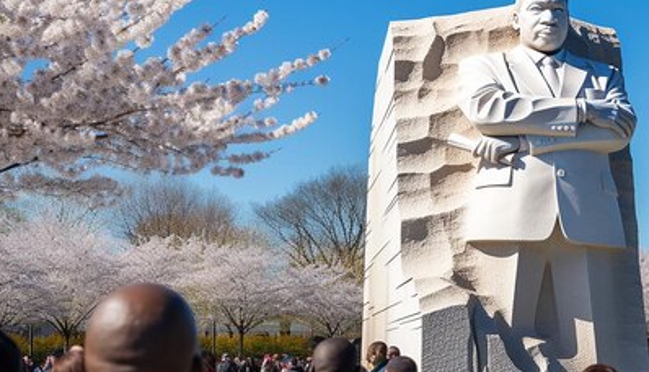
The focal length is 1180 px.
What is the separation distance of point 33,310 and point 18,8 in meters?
27.9

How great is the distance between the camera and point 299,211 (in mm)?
49778

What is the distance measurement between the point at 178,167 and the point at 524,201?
12.5 ft

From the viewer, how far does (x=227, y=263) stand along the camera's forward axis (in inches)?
1595

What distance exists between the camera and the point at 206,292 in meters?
40.7

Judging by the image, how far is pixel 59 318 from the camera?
36.5 m

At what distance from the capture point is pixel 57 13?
8684 mm

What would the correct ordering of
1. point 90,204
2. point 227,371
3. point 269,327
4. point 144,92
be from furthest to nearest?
point 269,327, point 227,371, point 90,204, point 144,92

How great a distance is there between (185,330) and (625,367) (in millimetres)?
11121

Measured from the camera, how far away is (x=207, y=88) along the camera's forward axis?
31.8 feet

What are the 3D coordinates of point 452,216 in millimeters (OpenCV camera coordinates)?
(1374, 324, 12595)

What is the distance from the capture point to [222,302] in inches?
1606

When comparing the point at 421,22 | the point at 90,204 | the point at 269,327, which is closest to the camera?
the point at 90,204

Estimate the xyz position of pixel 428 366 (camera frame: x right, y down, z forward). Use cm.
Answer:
(104, 180, 1175)

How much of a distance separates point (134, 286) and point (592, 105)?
33.5 feet

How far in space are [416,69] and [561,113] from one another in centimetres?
191

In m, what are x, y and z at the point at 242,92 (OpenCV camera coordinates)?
(-0.68, -0.78, 9.83)

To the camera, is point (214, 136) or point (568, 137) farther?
point (568, 137)

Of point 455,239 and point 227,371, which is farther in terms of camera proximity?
point 227,371

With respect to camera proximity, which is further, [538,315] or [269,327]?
[269,327]

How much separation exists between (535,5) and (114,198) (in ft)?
16.0

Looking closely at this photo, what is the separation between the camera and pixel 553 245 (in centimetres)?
1227

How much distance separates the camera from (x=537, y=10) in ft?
40.9
